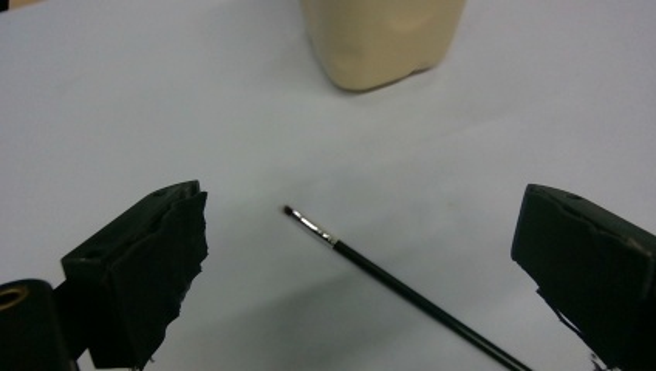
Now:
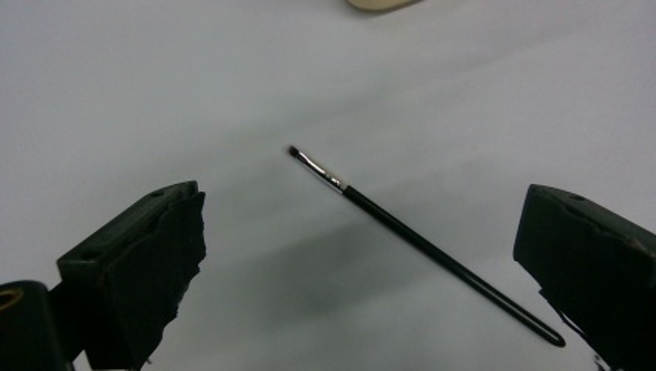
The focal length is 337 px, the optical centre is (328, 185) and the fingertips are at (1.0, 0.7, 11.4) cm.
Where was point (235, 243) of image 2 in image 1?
[233, 295]
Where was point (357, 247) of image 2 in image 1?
[348, 298]
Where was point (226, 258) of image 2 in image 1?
[224, 309]
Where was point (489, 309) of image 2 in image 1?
[480, 358]
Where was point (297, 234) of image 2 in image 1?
[292, 286]
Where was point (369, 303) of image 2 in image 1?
[362, 353]
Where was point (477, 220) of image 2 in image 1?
[462, 270]
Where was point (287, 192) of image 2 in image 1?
[281, 247]
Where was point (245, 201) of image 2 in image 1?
[242, 256]
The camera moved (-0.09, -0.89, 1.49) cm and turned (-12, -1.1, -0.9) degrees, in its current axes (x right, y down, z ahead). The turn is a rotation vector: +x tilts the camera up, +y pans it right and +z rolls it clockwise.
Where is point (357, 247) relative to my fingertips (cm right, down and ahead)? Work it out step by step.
In image 1: (348, 298)
Lens distortion: small
With the camera's turn undone = (348, 298) rotated by (12, 1.1, 0.9) degrees = (352, 224)
Disparity in y = 224 - 247 = -23 px
Pixels from centre = 224 - 185 = 39 px
Depth = (focal length × move down - pixels from centre × move ahead) / disparity = (337 × (-0.89) - 39 × 1.49) / (-23) = (-299.93 - 58.11) / (-23) = -358.04 / (-23) = 15.6 cm
Right of the camera = (x - centre x) × depth / focal length = (357 - 328) × 15.6 / 337 = 1.3 cm
Down from the camera = (y - centre y) × depth / focal length = (247 - 185) × 15.6 / 337 = 2.9 cm
Offset = (right, down, depth) - fingertips = (1.3, 2.9, 15.6) - (1.0, 0.7, 11.4) = (0.3, 2.2, 4.2) cm
Between the fingers? no
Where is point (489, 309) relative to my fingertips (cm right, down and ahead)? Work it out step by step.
In image 1: (480, 358)
Lens distortion: small
With the camera's turn undone = (480, 358) rotated by (12, 1.1, 0.9) degrees = (473, 280)
Disparity in y = 280 - 309 = -29 px
Pixels from centre = 280 - 185 = 95 px
Depth = (focal length × move down - pixels from centre × move ahead) / disparity = (337 × (-0.89) - 95 × 1.49) / (-29) = (-299.93 - 141.55) / (-29) = -441.48 / (-29) = 15.2 cm
Right of the camera = (x - centre x) × depth / focal length = (489 - 328) × 15.2 / 337 = 7.3 cm
Down from the camera = (y - centre y) × depth / focal length = (309 - 185) × 15.2 / 337 = 5.6 cm
Offset = (right, down, depth) - fingertips = (7.3, 5.6, 15.2) - (1.0, 0.7, 11.4) = (6.3, 4.9, 3.8) cm
Between the fingers? no
